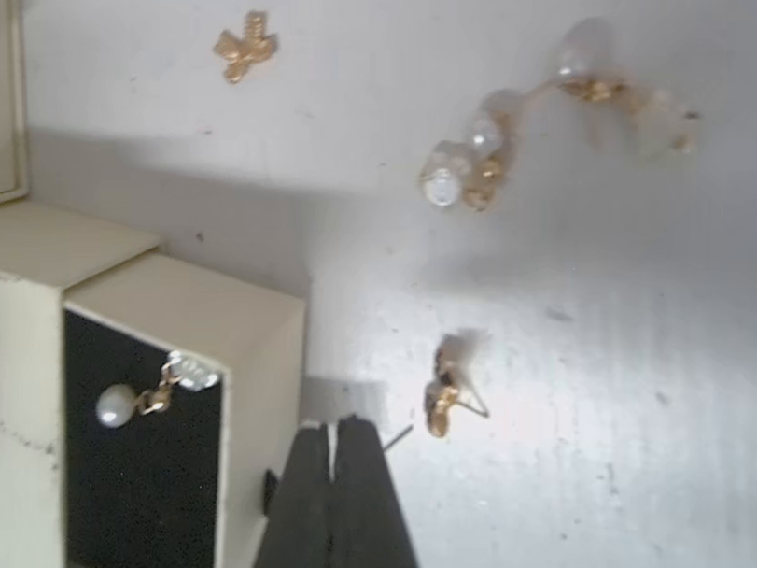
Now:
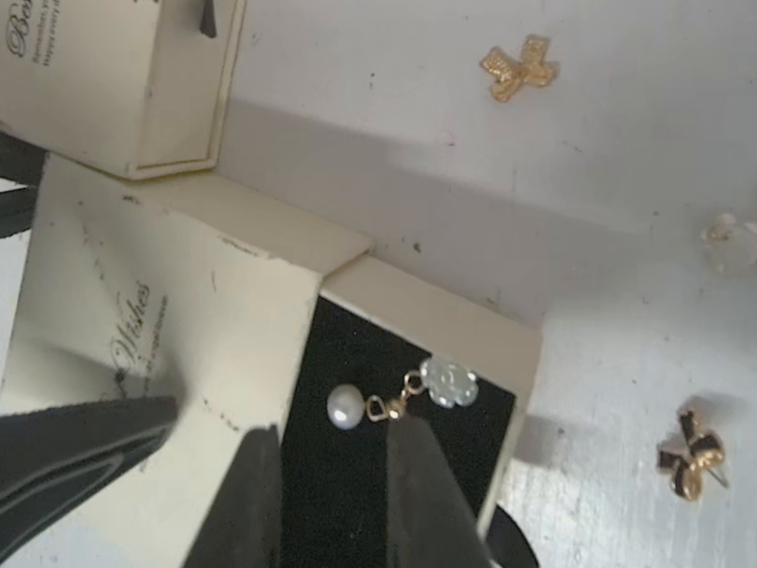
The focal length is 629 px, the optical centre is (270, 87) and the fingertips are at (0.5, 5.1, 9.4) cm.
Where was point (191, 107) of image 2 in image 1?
out of view
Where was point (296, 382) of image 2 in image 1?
[63, 392]
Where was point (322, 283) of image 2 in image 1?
[64, 296]
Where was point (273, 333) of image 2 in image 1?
[35, 351]
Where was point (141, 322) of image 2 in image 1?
out of view
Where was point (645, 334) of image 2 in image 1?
[397, 283]
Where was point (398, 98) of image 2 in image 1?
[157, 97]
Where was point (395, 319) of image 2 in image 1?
[130, 319]
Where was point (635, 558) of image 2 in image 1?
[425, 498]
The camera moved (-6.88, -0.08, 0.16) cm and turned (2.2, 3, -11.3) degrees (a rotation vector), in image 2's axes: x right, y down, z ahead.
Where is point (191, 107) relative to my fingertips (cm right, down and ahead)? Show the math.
In image 1: out of view, so can't triangulate
Estimated depth ≈ 16.2 cm
Right of the camera = (x − centre x) × depth / focal length = (191 − 270) × 16.2 / 629 = -2.0 cm
Down from the camera = (y − centre y) × depth / focal length = (107 − 87) × 16.2 / 629 = 0.5 cm
Offset = (right, down, depth) − fingertips = (-2.0, 0.5, 16.2) − (0.5, 5.1, 9.4) = (-2.5, -4.6, 6.8) cm
Between the fingers? no
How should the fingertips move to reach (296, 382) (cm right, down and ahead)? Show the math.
In image 1: (63, 392)
Lens distortion: small
With the camera's turn undone = (63, 392) rotated by (-2.2, -3, 11.3) degrees = (-39, 377)
Shift in x = -39 − 296 = -335 px
Pixels from centre = -39 − 270 = -309 px
Depth = (focal length × move right − pixels from centre × move ahead) / shift = (629 × (-6.88) − (-309) × 0.16) / (-335) = (-4327.52 − (-49.44)) / (-335) = -4278.08 / (-335) = 12.8 cm
Right of the camera ≈ 0.5 cm
Down from the camera ≈ 5.6 cm
Offset = (right, down, depth) − fingertips = (0.5, 5.6, 12.8) − (0.5, 5.1, 9.4) = (0.0, 0.5, 3.4) cm
Between the fingers? no
